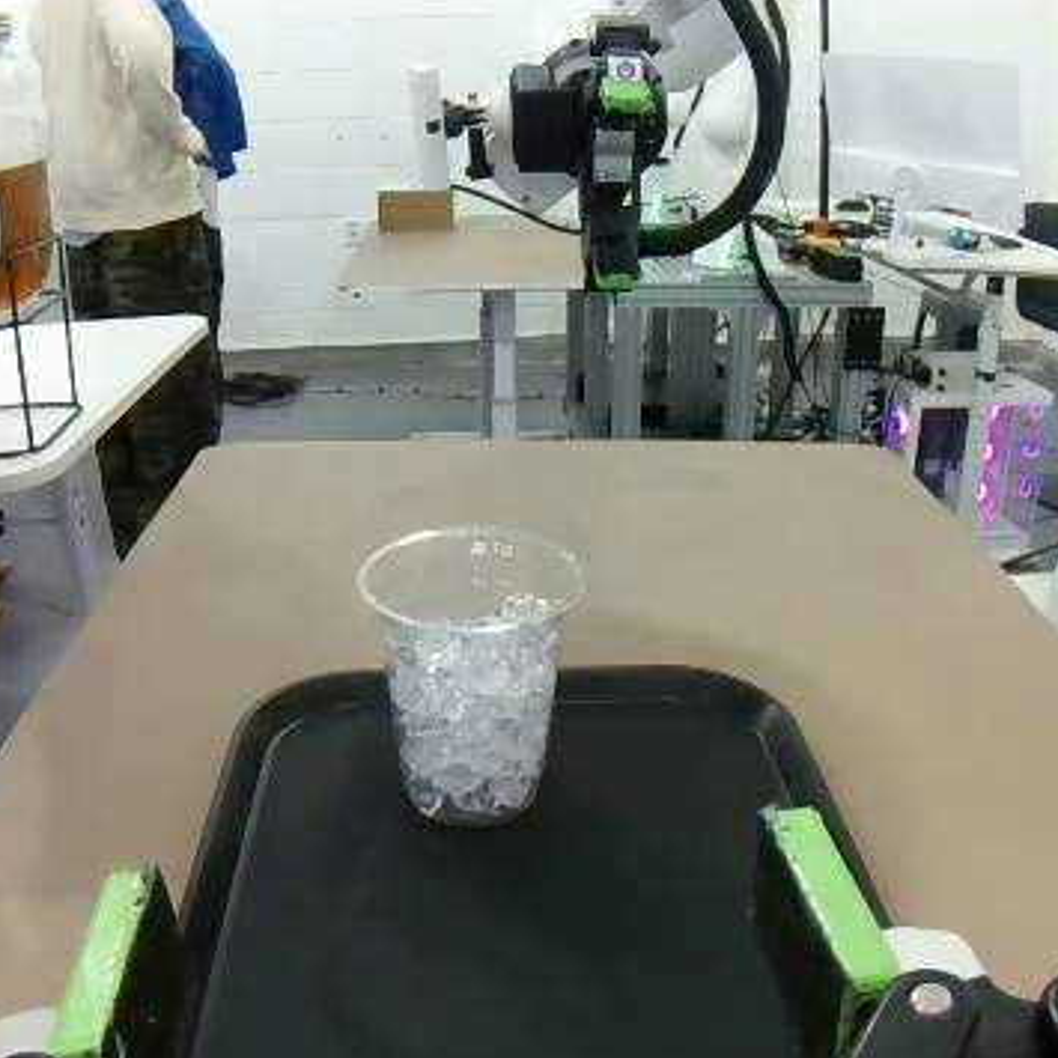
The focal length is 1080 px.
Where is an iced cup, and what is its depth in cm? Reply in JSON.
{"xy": [472, 672], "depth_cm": 40.4}
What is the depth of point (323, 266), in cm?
399.9
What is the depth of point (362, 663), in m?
0.578
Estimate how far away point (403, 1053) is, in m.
0.338
